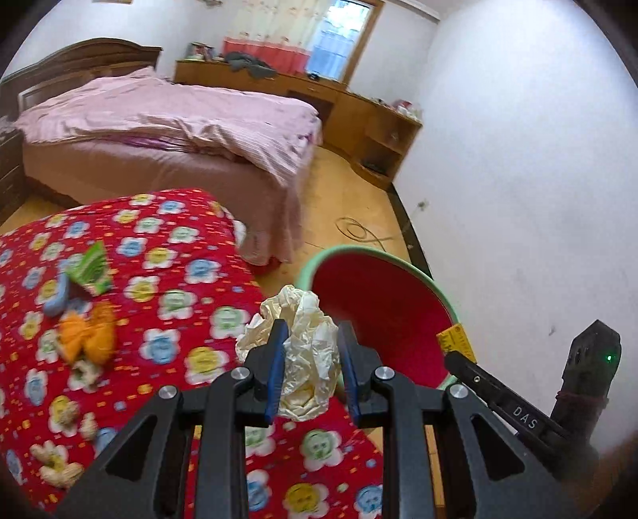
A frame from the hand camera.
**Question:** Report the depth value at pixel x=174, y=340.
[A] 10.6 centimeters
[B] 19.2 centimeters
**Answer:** B

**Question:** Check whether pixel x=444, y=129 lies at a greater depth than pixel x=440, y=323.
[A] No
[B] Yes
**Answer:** B

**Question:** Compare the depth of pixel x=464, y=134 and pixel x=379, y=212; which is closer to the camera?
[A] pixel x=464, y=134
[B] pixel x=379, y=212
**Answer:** A

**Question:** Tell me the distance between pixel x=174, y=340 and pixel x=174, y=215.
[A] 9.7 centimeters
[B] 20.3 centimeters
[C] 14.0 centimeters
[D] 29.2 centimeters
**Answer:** B

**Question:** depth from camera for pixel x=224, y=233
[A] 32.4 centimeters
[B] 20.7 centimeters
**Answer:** A

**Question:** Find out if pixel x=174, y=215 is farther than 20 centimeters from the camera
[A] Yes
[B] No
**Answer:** A

